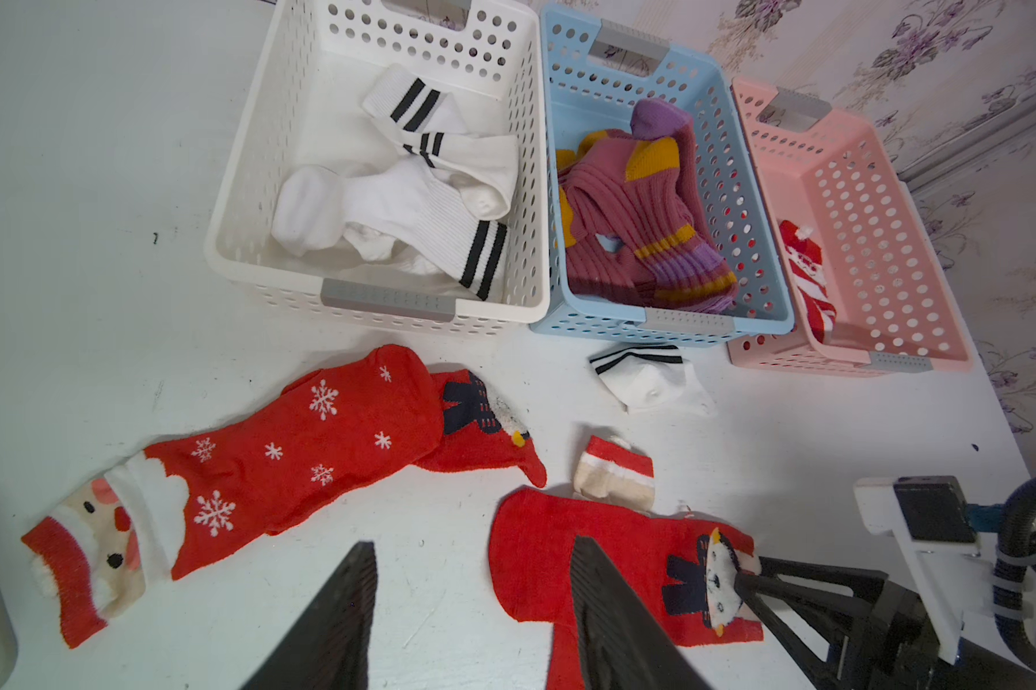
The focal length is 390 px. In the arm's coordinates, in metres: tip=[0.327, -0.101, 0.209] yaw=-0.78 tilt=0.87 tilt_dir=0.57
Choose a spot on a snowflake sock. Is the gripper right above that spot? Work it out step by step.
Snowflake sock: at (301, 441)
Going straight down, the gripper lands at: (407, 522)
Gap right in the image ≈ -0.074 m
Gap up in the image ≈ 0.048 m
Image right, in the arm's axes = (cos(yaw), sin(yaw)) = (cos(-0.78), sin(-0.78)) = (0.711, -0.703)
Image up, in the arm's axes = (-sin(yaw), cos(yaw)) = (0.703, 0.711)
Move = gap right × image right + gap up × image up = -0.074 × (0.711, -0.703) + 0.048 × (0.703, 0.711) = (-0.019, 0.086) m
Target = tip + move = (0.327, -0.101) + (-0.019, 0.086) = (0.308, -0.015) m
Length of the move = √((-0.019)² + 0.086²) = 0.088 m
Lined up (within 0.02 m)? 0.088 ≥ 0.02, so no
